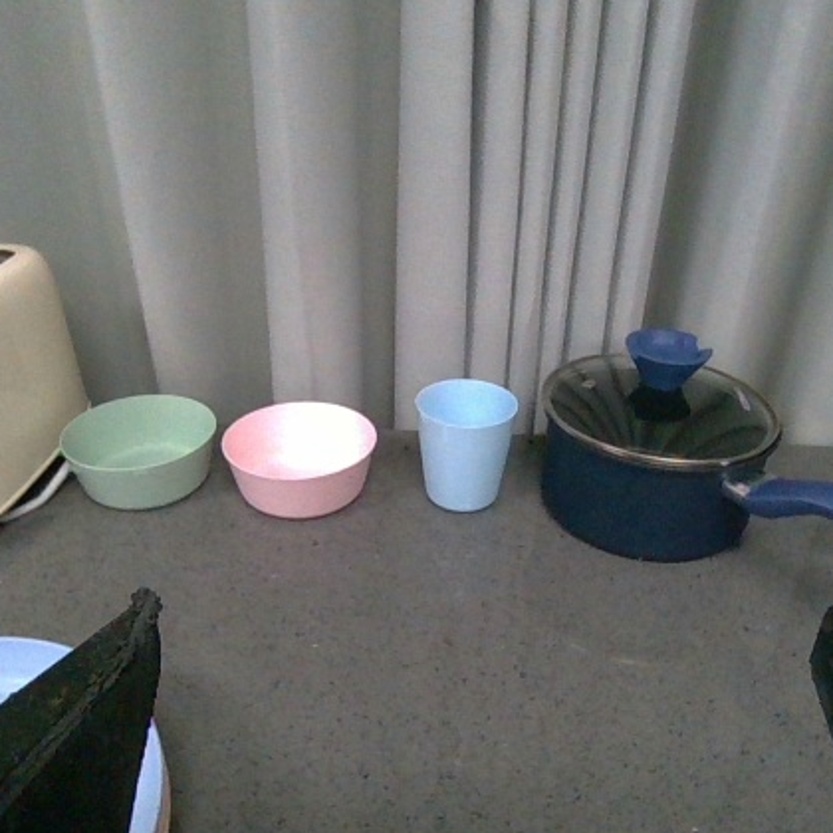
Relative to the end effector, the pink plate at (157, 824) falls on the left.
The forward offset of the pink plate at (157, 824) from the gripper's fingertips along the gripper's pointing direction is 13 centimeters.
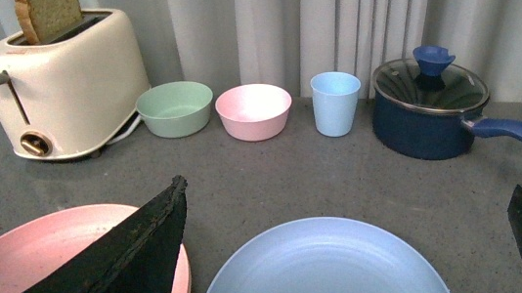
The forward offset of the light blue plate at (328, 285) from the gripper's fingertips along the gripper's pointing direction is 17 centimeters.
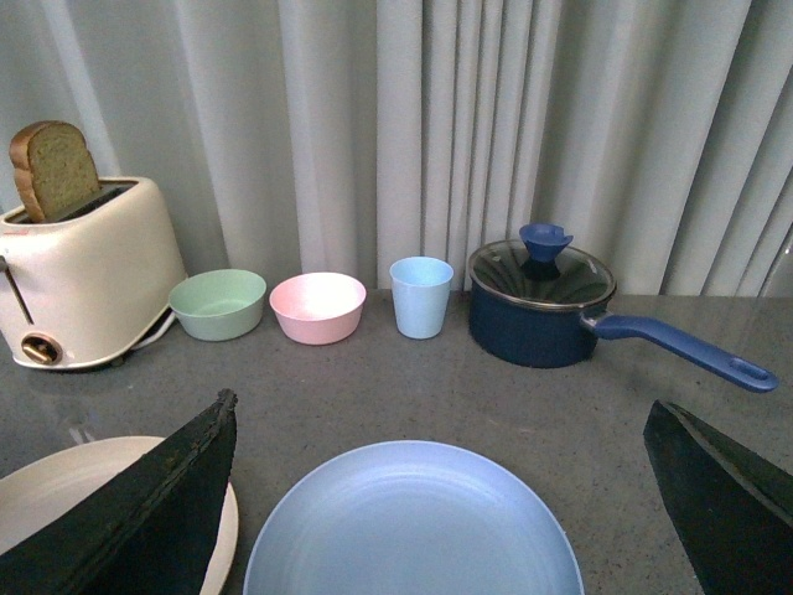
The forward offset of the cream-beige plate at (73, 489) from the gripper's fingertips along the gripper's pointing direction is 19 centimeters.
